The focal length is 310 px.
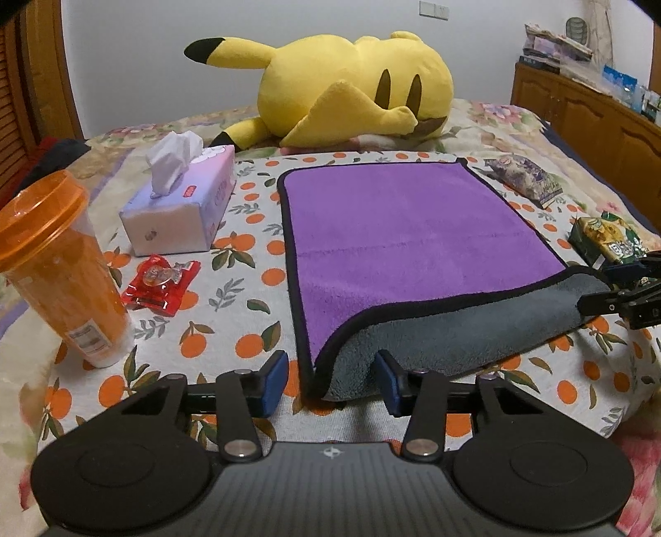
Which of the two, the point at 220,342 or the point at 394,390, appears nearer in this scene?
the point at 394,390

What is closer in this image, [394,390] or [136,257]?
[394,390]

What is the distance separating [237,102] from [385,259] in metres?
1.49

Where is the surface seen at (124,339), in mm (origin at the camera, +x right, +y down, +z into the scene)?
(-159, 40, 192)

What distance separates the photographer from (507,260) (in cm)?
27.5

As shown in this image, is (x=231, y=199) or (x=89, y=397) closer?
(x=89, y=397)

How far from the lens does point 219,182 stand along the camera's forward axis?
0.983 feet

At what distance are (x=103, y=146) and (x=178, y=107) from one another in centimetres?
96.2

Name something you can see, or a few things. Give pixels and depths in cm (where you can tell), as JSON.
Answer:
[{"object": "yellow plush toy", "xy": [351, 91], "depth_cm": 39.4}, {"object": "purple towel", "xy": [404, 223], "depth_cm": 31.2}, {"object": "red candy packet", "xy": [161, 285], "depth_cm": 23.1}, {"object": "grey underside", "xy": [466, 331], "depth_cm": 19.2}, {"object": "wooden cabinet", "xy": [590, 119]}, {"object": "tissue box", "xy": [181, 207], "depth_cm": 24.5}]

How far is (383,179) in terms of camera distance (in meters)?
0.39

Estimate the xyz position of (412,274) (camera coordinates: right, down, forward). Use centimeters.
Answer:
(6.7, -1.0, 25.8)

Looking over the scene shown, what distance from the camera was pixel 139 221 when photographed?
24.7 cm

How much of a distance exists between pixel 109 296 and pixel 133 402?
0.14 metres

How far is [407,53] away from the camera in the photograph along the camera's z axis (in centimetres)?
44.5

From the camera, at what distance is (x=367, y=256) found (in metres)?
0.27

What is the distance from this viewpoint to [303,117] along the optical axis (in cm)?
47.1

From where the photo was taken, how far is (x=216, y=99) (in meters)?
1.28

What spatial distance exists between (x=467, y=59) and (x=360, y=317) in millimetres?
1857
